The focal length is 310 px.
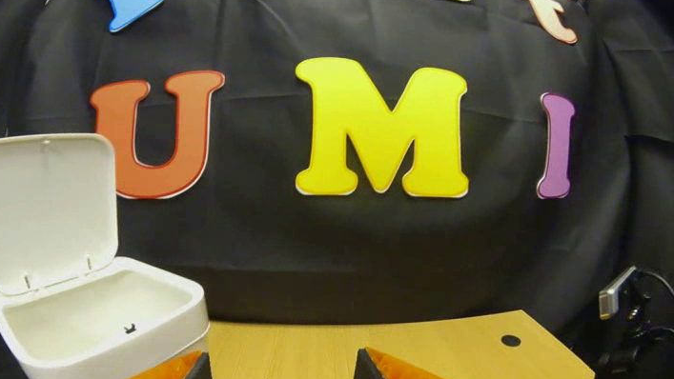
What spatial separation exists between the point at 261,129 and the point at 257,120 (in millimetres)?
23

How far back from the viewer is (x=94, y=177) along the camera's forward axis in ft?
0.95

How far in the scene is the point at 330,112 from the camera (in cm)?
56.3

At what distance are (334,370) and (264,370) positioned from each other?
0.13 m

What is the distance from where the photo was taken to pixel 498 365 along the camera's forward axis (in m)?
0.49

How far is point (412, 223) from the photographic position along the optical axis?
23.76 inches

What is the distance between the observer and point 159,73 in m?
0.52

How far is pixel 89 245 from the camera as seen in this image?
28.6 cm

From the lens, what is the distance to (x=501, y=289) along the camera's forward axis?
25.78 inches

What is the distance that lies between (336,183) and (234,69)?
32.7 centimetres

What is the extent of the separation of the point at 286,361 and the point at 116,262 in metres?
0.37

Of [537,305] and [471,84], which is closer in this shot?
[471,84]

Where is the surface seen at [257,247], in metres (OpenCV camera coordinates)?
(-0.153, 0.126, 0.569)

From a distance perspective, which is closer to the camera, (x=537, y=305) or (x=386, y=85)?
(x=386, y=85)

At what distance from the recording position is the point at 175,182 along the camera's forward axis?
21.16 inches

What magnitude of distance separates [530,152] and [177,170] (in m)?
0.77

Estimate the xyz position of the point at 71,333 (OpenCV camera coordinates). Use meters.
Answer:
(-0.320, 0.190, 0.225)

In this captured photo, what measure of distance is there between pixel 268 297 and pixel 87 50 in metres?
0.81

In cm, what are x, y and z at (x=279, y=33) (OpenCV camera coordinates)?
(-10.1, -37.0, 54.8)

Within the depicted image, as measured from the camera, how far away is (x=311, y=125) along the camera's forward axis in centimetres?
56.4

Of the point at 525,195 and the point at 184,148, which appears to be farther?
the point at 525,195
